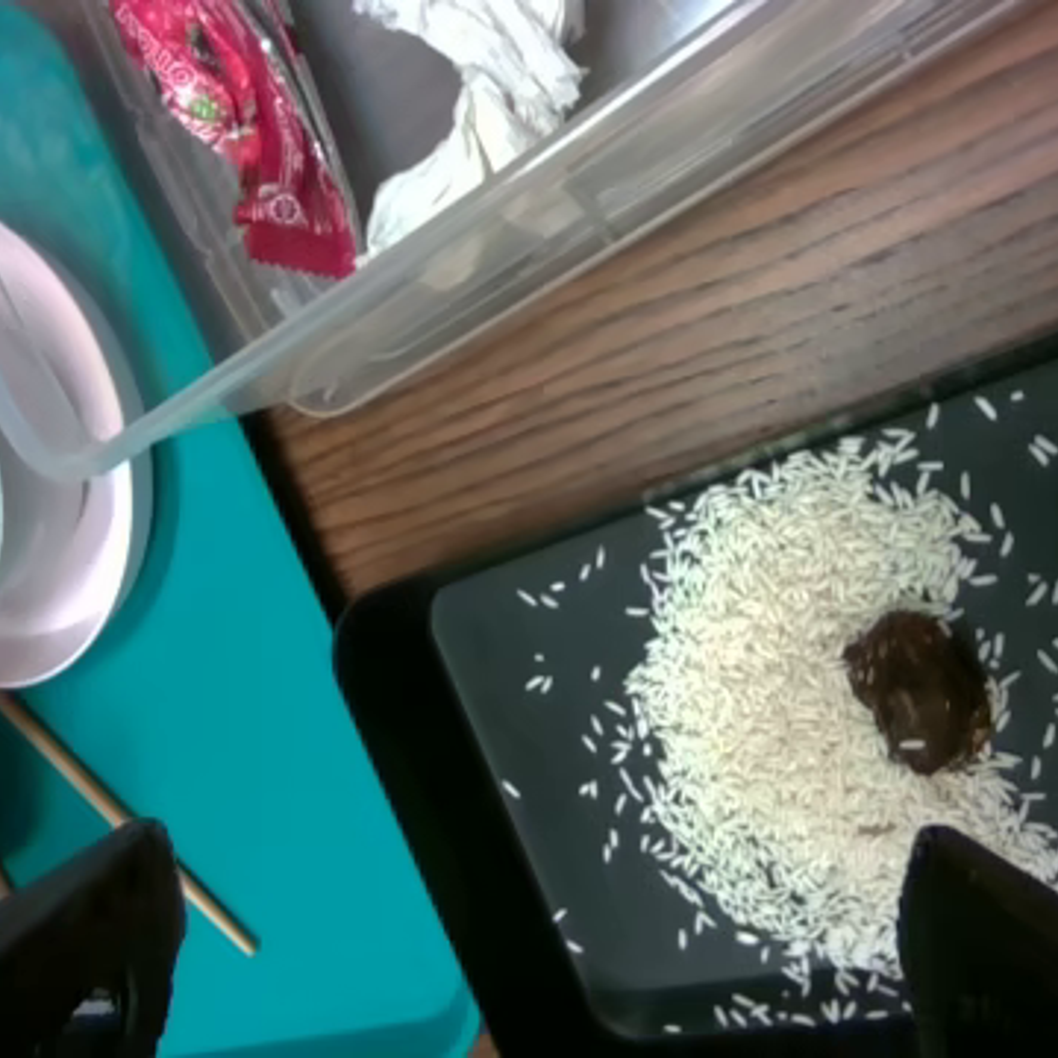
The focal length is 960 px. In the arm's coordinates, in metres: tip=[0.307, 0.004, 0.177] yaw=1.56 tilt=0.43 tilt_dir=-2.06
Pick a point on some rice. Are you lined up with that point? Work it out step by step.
Rice: pixel (794, 812)
Spot straight below the gripper: (791, 512)
Gap right in the image ~ 0.007 m
Gap up in the image ~ -0.087 m
Image right, in the arm's axes = (cos(yaw), sin(yaw)) = (cos(1.56), sin(1.56)) = (0.011, 1.000)
Image up, in the arm's axes = (-sin(yaw), cos(yaw)) = (-1.000, 0.011)
Move = gap right * image right + gap up * image up = 0.007 * (0.011, 1.000) + (-0.087) * (-1.000, 0.011) = (0.087, 0.006) m
Goal = tip + move = (0.307, 0.004) + (0.087, 0.006) = (0.394, 0.010) m
Distance to move = sqrt(0.087**2 + 0.006**2) = 0.087 m
Lined up (within 0.02 m)? 0.087 >= 0.02, so no
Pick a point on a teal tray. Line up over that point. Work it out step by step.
Teal tray: pixel (195, 709)
Spot straight below the gripper: (791, 512)
Gap right in the image ~ -0.216 m
Gap up in the image ~ -0.097 m
Image right, in the arm's axes = (cos(yaw), sin(yaw)) = (cos(1.56), sin(1.56)) = (0.011, 1.000)
Image up, in the arm's axes = (-sin(yaw), cos(yaw)) = (-1.000, 0.011)
Move = gap right * image right + gap up * image up = -0.216 * (0.011, 1.000) + (-0.097) * (-1.000, 0.011) = (0.095, -0.217) m
Goal = tip + move = (0.307, 0.004) + (0.095, -0.217) = (0.402, -0.213) m
Distance to move = sqrt(0.095**2 + (-0.217)**2) = 0.237 m
Already lined up (within 0.02 m)? 0.237 >= 0.02, so no
